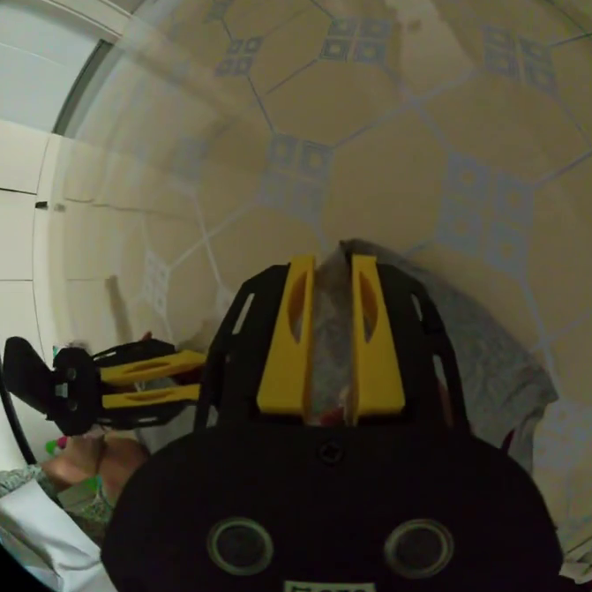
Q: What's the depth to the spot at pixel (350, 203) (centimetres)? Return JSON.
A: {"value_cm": 16.9}
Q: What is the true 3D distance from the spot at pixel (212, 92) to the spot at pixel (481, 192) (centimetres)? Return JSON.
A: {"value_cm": 32.8}
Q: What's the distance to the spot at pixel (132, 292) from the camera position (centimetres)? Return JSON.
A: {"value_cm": 35.8}
